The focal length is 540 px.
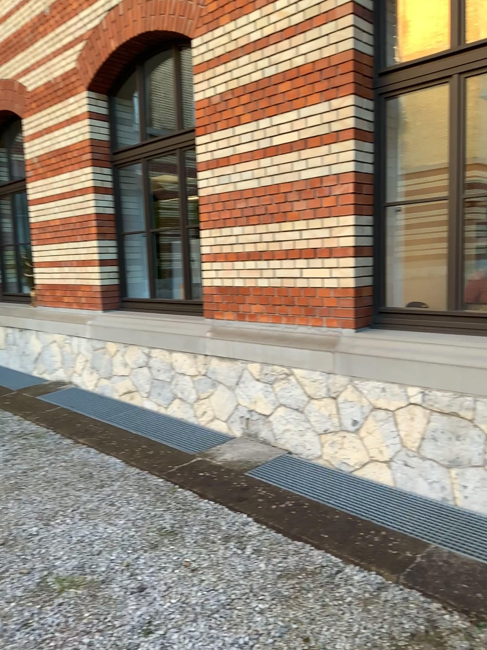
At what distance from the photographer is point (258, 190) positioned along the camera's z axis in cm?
418

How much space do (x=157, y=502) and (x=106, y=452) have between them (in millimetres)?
1033

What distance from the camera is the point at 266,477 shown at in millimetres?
3615

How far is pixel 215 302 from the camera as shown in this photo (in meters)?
4.66

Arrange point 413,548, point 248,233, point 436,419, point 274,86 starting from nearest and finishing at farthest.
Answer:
point 413,548, point 436,419, point 274,86, point 248,233

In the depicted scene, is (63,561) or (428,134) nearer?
(63,561)

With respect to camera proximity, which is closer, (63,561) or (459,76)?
(63,561)

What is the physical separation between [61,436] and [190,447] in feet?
3.94

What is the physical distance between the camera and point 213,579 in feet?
8.34

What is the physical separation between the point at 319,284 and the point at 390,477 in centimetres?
140

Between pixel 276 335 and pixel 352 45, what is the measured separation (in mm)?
2078

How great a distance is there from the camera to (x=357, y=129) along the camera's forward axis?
3.61 m

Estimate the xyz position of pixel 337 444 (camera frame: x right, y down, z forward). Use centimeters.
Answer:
(67, 89, 379)

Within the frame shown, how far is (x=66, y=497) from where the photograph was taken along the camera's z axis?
11.3ft

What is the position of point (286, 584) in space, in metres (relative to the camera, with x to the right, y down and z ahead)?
(0.21, 1.23, 2.49)

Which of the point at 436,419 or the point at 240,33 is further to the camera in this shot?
the point at 240,33

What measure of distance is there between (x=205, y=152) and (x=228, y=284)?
1139mm

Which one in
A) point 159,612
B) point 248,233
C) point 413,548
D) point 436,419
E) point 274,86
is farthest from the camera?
point 248,233

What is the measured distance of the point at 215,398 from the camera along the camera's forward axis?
4.62 m

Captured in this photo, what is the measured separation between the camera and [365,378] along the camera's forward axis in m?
3.56

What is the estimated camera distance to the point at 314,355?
153 inches

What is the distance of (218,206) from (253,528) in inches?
103

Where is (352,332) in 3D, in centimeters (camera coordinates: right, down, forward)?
(75, 10, 367)
